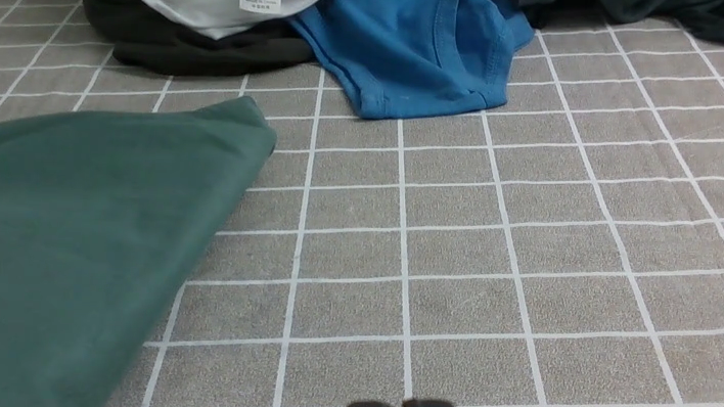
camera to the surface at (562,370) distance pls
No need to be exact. about 0.35 m
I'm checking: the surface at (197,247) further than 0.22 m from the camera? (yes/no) yes
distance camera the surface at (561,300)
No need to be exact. about 0.38 m
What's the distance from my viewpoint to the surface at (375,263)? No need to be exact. about 0.41 m
